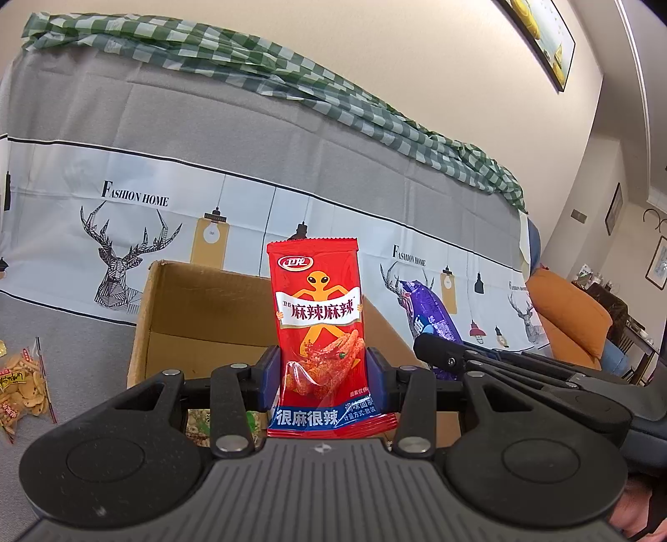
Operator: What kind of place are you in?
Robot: You are in a home-like indoor room with framed pictures on the walls and an orange seat in the background.
Operator: Distance of point (552, 297) from camera < 47 centimetres? Reply YES or NO.
Robot: NO.
Operator: please estimate depth for point (425, 118)
Answer in cm. No need to be exact. Don't use digits.
Robot: Eighty-four centimetres.
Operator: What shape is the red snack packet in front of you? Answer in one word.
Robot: Rectangular
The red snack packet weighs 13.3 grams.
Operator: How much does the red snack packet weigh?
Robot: 13.3 grams
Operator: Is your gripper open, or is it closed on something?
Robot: Closed on a red packet
Operator: Is point (432, 66) nearer to the camera than the open brown cardboard box at pixel (200, 317), or the other way round?
Robot: The open brown cardboard box at pixel (200, 317).
Operator: How far from the camera would you say point (460, 94) is? Answer in cm. No need to be exact. Don't use digits.
Robot: Eighty-four centimetres.
